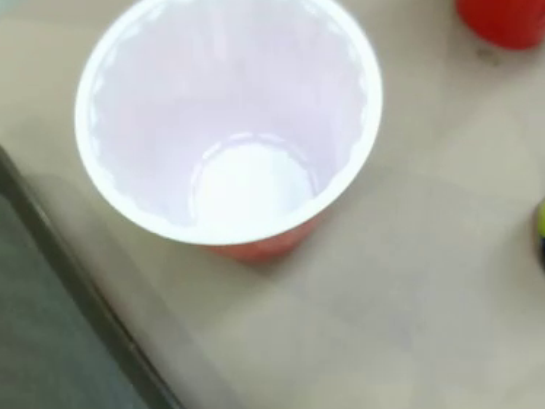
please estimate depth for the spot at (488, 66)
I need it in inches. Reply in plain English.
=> Around 12 inches.
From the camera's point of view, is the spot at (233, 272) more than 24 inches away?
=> no
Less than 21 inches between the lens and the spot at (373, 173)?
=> yes
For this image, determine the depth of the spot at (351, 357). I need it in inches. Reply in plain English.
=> Depth: 10 inches.
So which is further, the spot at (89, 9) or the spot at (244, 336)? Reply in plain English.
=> It would be the spot at (89, 9).
